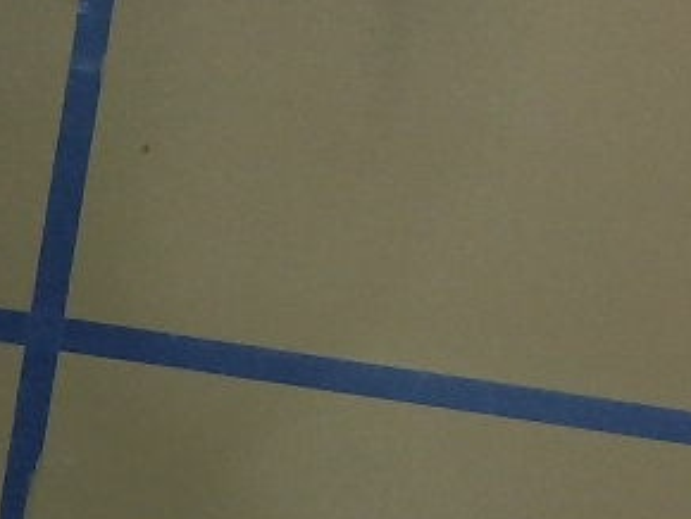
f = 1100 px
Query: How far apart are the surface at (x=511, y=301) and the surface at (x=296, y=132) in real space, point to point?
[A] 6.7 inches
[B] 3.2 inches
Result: B
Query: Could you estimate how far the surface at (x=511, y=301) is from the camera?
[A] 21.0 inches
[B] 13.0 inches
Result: B
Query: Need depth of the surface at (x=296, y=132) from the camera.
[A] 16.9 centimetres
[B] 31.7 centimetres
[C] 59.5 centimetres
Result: B
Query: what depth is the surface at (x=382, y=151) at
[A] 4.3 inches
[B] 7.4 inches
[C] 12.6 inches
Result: C
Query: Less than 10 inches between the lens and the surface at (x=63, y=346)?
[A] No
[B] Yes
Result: A
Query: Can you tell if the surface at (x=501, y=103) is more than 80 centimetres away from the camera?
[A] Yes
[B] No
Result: B
